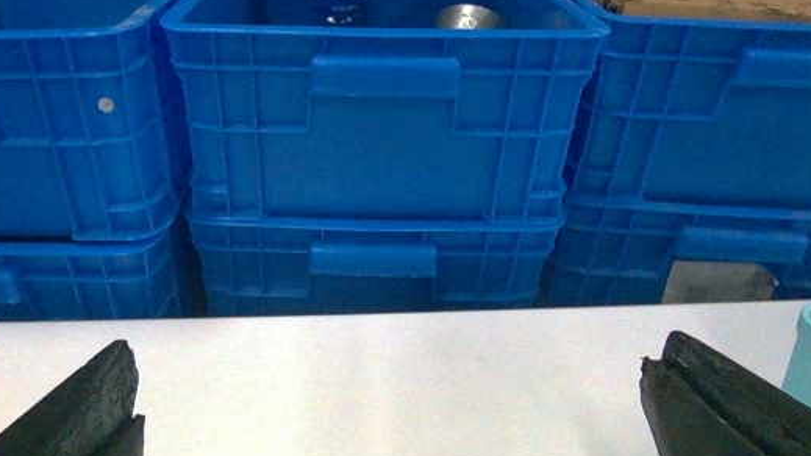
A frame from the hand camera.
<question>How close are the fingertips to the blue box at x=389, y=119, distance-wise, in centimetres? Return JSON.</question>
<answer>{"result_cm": 37.4}</answer>
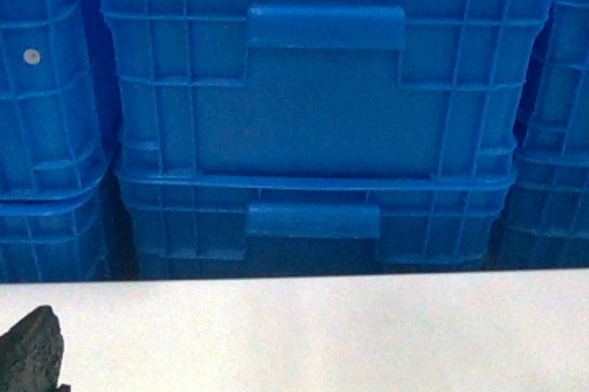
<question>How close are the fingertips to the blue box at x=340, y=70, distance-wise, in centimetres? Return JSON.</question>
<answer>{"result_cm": 37.4}</answer>
